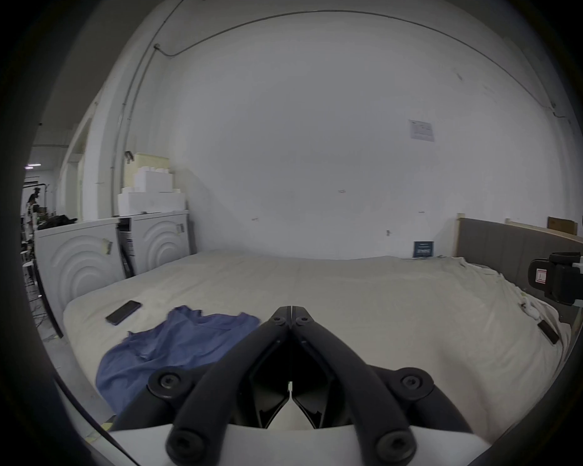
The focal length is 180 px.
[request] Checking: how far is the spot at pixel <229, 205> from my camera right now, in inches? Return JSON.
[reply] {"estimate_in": 53.4}
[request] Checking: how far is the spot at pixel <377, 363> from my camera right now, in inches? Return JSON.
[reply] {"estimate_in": 12.1}
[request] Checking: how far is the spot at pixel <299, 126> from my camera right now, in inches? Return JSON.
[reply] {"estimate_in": 45.4}
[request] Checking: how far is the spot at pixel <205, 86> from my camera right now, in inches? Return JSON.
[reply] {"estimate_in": 48.6}
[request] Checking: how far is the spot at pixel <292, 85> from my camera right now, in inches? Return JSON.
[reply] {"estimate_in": 43.3}
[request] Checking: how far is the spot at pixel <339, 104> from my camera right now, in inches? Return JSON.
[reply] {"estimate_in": 41.9}
